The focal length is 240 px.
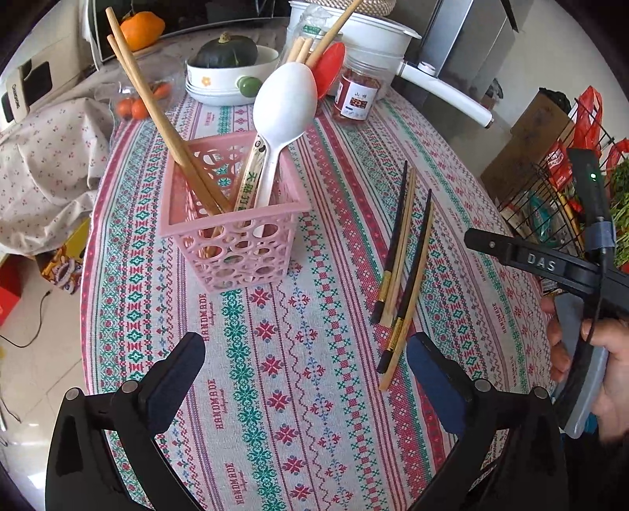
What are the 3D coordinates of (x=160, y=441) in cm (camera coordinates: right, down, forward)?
(-11.7, 14.0, 12.6)

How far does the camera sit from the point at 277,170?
0.475 feet

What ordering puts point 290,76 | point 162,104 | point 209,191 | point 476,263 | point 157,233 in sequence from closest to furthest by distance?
point 290,76 → point 209,191 → point 157,233 → point 476,263 → point 162,104

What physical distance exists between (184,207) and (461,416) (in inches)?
6.70

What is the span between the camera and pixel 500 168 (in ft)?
2.584

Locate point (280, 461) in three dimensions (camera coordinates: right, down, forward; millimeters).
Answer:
(-20, 150, 139)

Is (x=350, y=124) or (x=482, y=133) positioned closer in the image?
(x=350, y=124)

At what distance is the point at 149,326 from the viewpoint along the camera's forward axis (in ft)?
0.547

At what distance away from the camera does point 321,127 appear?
0.314 m

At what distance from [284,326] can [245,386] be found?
0.191 ft

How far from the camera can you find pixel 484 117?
0.304m

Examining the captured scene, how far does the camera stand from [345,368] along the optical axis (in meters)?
0.181

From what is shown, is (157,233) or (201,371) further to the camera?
(157,233)

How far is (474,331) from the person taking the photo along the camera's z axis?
0.688ft

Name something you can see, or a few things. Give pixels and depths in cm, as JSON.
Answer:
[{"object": "white spoon", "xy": [283, 106], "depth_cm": 10.7}, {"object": "red spoon", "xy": [330, 69], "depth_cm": 10.4}, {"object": "white bowl", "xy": [224, 81], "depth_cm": 25.0}, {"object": "pink basket", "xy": [232, 240], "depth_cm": 13.2}]

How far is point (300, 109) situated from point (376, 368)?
19.5cm

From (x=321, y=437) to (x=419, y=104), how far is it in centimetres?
69.6

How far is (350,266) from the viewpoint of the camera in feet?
0.730
